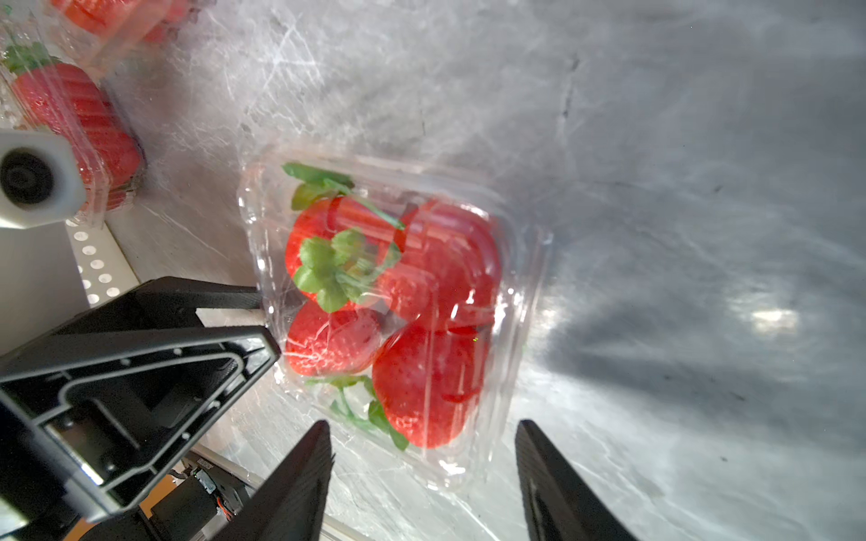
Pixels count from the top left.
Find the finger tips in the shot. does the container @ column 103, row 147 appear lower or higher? Higher
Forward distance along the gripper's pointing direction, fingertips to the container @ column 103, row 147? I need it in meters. 0.144 m
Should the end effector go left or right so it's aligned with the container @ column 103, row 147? Left
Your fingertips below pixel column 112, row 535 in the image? No
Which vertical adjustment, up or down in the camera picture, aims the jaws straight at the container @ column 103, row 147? Up
